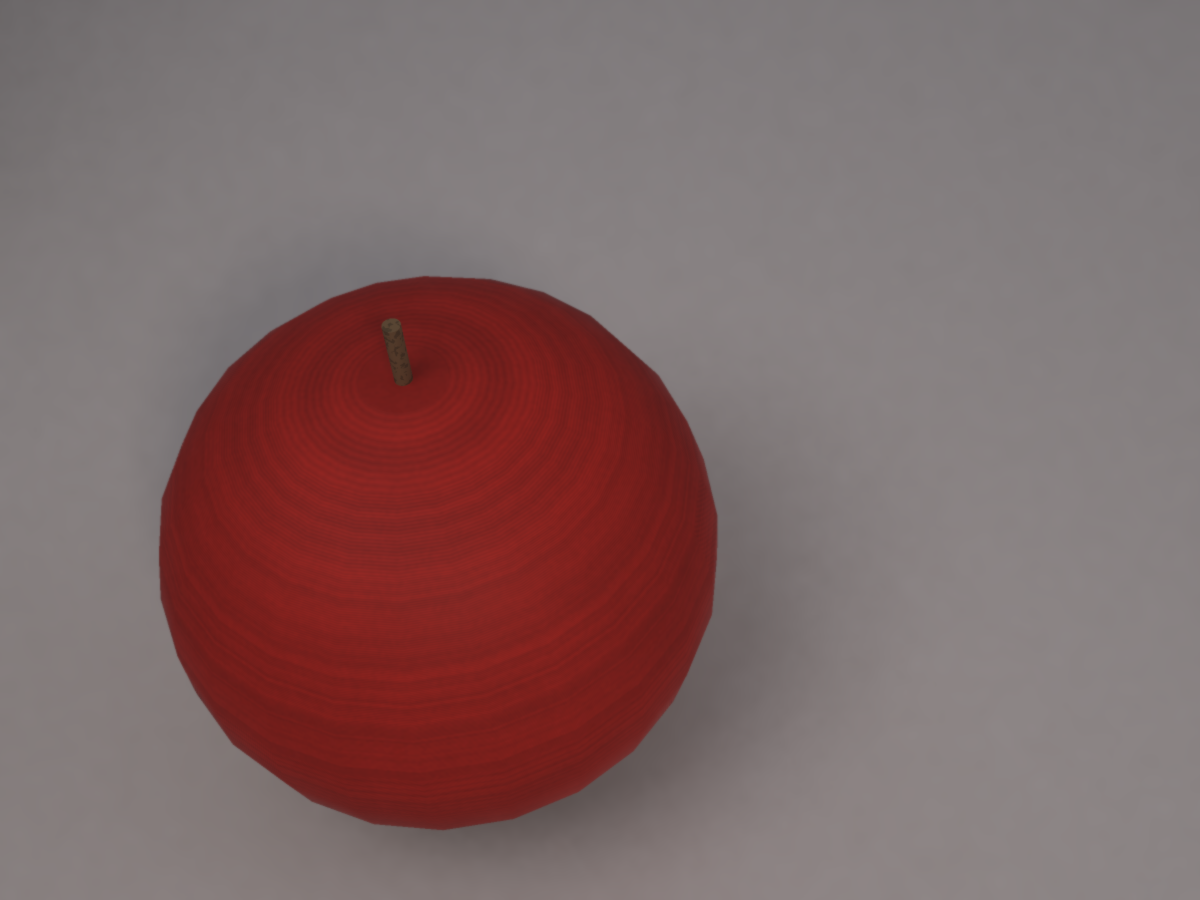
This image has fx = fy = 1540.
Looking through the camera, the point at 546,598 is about 196 mm away.
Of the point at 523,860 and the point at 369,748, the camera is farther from the point at 523,860.
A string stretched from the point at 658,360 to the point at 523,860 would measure 108 mm.
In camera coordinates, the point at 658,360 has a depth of 307 mm.
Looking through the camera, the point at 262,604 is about 197 mm away.
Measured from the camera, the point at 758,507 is 282 mm away.
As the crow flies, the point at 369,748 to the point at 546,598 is 31 mm.
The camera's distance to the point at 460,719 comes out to 197 mm.
